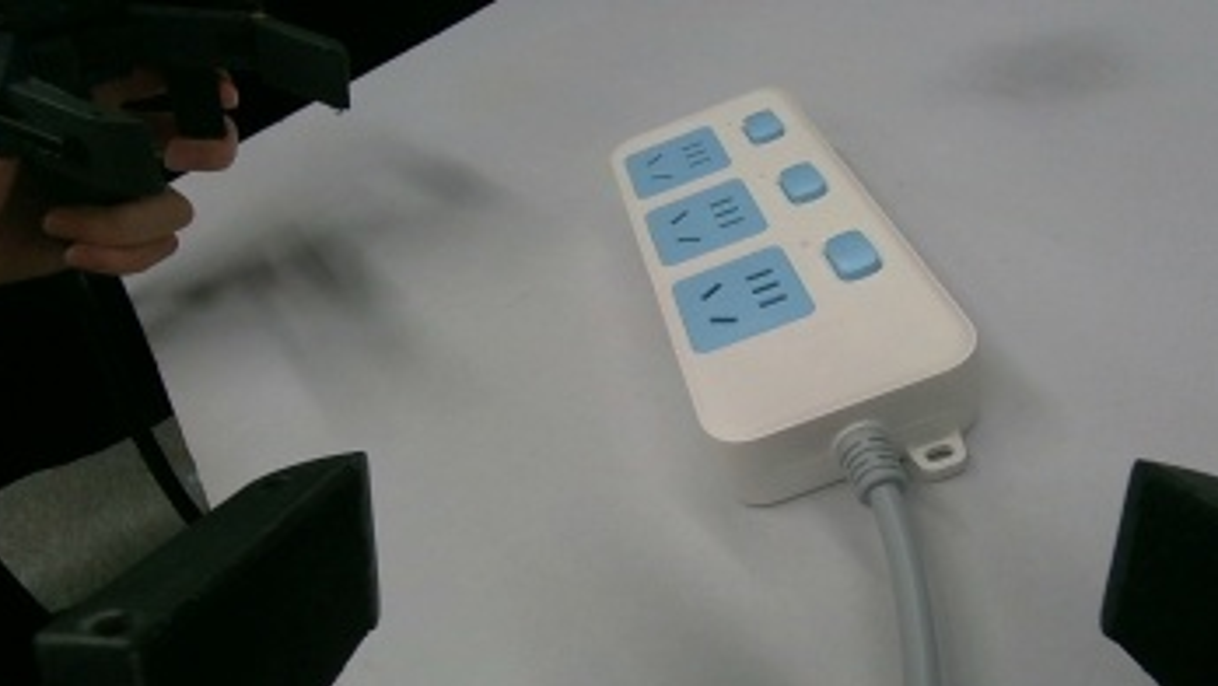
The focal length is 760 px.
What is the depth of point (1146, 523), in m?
0.09
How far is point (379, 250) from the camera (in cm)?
35.4
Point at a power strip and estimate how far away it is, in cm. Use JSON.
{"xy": [824, 334], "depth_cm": 19.2}
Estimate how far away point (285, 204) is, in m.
0.42
